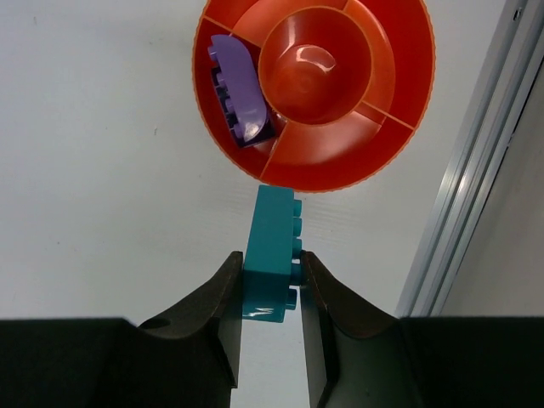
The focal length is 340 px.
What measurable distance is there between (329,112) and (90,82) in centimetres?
21.5

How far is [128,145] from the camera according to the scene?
310 millimetres

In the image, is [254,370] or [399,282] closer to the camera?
[399,282]

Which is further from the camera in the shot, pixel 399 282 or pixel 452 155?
pixel 399 282

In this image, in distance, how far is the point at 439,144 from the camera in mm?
301

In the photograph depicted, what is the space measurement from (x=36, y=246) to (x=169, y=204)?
151 mm

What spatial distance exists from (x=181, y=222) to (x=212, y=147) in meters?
0.081

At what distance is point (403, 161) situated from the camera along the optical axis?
30.7 centimetres

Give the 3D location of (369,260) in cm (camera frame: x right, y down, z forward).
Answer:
(9.1, 5.2, 33.4)

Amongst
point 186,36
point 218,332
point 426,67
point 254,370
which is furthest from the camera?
point 254,370

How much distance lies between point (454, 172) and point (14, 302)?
1.564ft

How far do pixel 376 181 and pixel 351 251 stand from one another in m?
0.073

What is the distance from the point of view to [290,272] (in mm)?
130

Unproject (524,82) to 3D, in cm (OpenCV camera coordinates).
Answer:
(23.0, -11.8, 30.9)

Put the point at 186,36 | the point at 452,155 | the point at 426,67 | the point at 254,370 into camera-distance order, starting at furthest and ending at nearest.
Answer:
the point at 254,370
the point at 452,155
the point at 186,36
the point at 426,67

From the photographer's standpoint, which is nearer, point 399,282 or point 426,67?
point 426,67

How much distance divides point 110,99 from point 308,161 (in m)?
0.190

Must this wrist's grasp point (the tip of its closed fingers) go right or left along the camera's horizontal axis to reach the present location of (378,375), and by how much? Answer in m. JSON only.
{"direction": "right", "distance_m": 0.016}

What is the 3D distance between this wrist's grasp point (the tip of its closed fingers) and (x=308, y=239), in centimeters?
18.3

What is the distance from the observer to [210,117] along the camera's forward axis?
0.715 feet

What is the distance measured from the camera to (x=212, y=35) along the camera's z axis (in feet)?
0.673

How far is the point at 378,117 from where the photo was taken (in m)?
0.238

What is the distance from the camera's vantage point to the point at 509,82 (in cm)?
30.6

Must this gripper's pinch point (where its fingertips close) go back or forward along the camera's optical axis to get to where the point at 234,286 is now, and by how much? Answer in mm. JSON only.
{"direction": "back", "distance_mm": 50}

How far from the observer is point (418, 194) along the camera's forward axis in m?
0.316

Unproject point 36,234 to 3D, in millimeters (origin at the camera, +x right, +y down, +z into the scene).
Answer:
(-247, 26, 337)

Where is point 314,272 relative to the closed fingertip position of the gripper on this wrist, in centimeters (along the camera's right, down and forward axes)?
(1.5, 0.0, -3.8)
